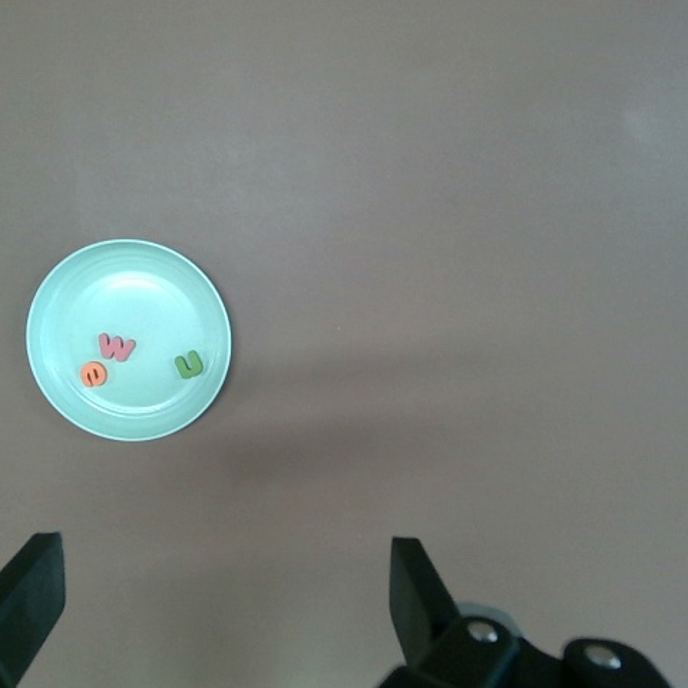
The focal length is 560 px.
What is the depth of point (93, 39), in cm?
51.8
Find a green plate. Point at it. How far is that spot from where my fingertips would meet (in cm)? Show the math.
Where the fingertips would meet: at (232, 548), depth ≈ 16.4 cm
Green plate: at (149, 287), depth ≈ 54.9 cm
Ahead = object depth − fingertip depth = 54.9 − 16.4 = 38.5 cm
Right of the fingertips ≈ -10.7 cm
Down from the fingertips ≈ -11.8 cm
Straight-line distance = √(ahead² + right² + down²) = √(38.5² + (-10.7)² + (-11.8)²) = 41.7 cm
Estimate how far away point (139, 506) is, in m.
0.586
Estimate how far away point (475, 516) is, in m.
0.591
